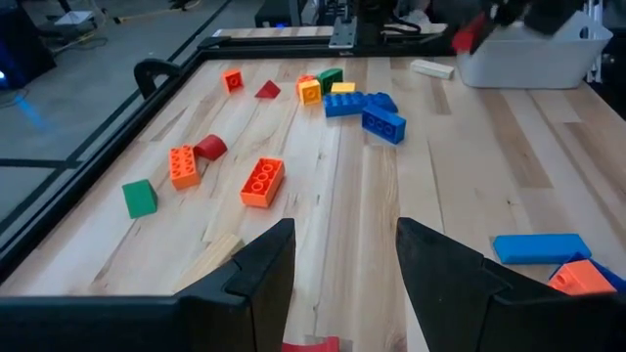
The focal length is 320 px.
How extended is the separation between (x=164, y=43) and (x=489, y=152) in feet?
12.63

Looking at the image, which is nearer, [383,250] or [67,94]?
[383,250]

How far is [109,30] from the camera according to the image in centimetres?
390.8

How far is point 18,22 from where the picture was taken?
286.0cm

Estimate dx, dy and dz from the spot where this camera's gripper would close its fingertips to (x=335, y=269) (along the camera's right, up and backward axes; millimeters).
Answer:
(9, -69, -198)

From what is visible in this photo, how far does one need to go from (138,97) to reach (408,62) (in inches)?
100.80

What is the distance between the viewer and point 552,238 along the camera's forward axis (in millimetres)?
297

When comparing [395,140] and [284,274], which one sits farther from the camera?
[395,140]

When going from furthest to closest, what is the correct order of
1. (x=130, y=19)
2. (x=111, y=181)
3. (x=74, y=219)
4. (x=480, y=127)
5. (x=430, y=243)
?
(x=130, y=19)
(x=480, y=127)
(x=111, y=181)
(x=74, y=219)
(x=430, y=243)

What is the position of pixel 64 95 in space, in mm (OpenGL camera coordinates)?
(-2170, 721, -2699)

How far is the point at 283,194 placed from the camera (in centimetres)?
38.6

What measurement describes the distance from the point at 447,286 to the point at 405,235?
2.5 cm

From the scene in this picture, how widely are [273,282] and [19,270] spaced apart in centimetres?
40.7

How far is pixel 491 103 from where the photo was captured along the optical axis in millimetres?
501

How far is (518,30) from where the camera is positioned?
588 mm

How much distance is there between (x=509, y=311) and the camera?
0.05m

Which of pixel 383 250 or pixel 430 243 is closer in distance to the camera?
pixel 430 243

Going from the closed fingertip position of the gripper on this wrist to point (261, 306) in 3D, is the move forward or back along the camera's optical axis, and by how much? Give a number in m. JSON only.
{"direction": "back", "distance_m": 0.044}

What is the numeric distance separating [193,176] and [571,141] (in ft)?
1.64

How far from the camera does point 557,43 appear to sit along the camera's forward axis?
0.46 meters

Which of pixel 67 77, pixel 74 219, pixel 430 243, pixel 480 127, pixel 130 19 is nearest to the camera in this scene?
pixel 430 243

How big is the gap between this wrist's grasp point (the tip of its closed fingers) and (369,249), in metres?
0.22

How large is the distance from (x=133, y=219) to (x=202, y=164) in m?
0.11

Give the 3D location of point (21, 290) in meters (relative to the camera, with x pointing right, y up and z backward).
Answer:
(-0.296, -0.112, -0.315)

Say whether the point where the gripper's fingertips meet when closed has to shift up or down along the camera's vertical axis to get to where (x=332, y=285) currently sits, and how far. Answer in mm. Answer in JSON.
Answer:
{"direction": "down", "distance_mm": 80}

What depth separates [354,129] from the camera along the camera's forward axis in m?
0.47

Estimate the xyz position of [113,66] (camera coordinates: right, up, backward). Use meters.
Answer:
(-1.973, 1.095, -3.065)
